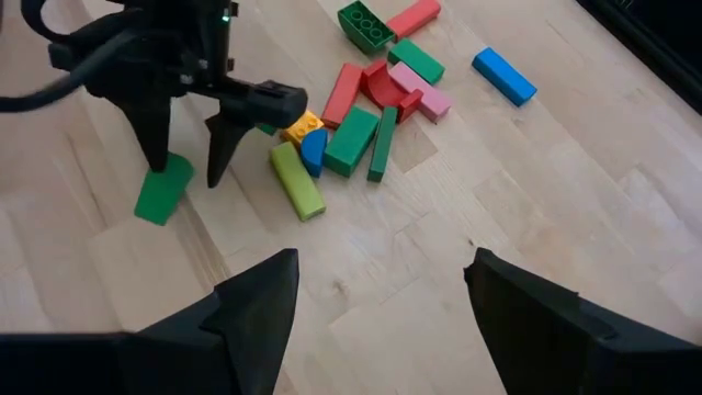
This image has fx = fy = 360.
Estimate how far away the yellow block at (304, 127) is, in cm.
37.0
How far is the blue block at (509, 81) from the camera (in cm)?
40.2
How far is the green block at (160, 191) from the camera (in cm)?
32.5
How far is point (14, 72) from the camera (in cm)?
36.5
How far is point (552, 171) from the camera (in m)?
0.372
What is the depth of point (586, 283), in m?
0.332
